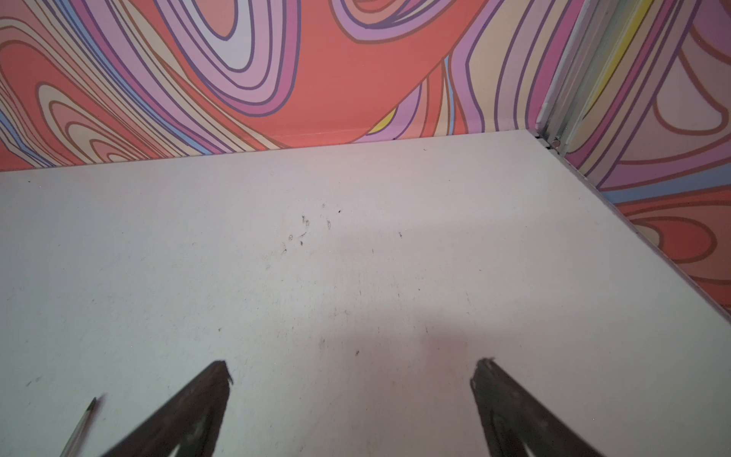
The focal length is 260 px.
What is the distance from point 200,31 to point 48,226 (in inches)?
11.66

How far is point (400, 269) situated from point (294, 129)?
0.295 metres

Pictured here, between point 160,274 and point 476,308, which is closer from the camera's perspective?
point 476,308

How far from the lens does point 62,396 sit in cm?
17.4

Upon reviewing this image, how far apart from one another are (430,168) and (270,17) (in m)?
0.269

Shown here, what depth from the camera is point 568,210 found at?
0.247 m

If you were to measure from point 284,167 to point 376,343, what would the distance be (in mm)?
257

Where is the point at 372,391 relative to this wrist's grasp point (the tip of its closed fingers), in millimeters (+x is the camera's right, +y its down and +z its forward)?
(14, 44, 64)

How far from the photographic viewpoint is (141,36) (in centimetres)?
34.0

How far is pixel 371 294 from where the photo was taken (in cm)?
20.5

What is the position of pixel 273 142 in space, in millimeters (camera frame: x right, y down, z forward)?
(-128, -133, 423)

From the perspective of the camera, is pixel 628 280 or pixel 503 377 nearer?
pixel 503 377

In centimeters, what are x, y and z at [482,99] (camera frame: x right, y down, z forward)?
(19.2, -17.5, 37.2)

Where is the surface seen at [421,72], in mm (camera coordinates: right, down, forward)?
(97, -201, 353)

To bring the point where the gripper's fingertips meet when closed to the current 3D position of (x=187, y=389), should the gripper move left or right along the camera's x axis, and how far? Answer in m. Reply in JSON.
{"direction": "left", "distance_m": 0.048}

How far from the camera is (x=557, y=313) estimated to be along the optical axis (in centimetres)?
18.1

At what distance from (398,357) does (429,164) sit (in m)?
0.228

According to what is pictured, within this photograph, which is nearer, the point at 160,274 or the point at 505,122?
the point at 160,274

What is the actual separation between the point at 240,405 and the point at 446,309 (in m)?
0.151

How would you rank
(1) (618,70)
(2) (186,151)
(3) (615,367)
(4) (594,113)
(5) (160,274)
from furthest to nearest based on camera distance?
(2) (186,151), (4) (594,113), (1) (618,70), (5) (160,274), (3) (615,367)

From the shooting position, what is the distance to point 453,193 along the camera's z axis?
0.921 ft

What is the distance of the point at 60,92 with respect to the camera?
38.4 centimetres

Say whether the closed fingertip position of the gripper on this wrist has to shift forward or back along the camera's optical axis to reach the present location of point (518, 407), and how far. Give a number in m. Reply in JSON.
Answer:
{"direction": "back", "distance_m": 0.021}

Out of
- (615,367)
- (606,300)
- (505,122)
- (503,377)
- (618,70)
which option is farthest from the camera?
(505,122)

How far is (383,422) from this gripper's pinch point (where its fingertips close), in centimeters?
7.9

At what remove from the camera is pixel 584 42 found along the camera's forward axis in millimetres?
313

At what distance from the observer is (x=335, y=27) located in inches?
12.83
